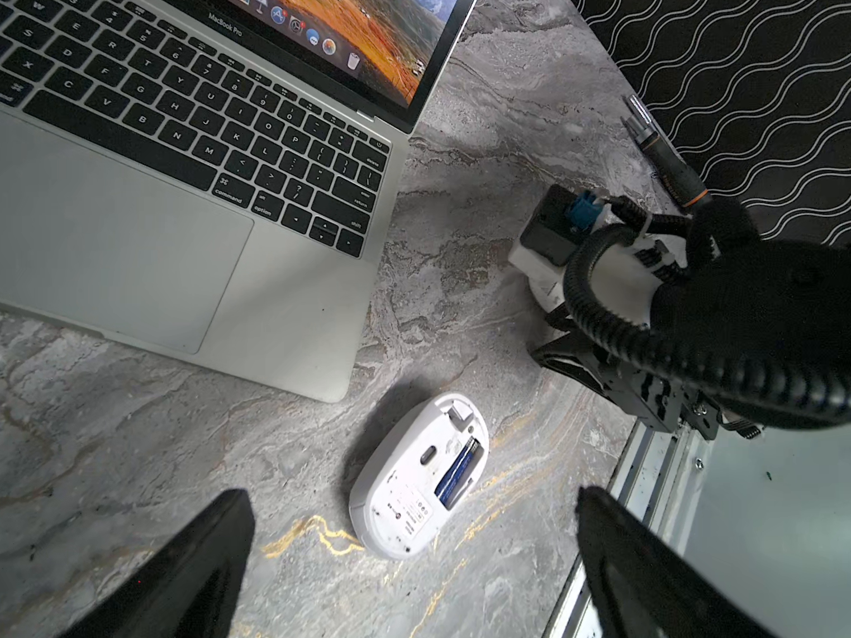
A grasp on the white wireless mouse @ column 421, row 472 requires a jaw opening of about 60 millimetres.
The photo places the white wireless mouse @ column 421, row 472 at a depth of 216 millimetres.
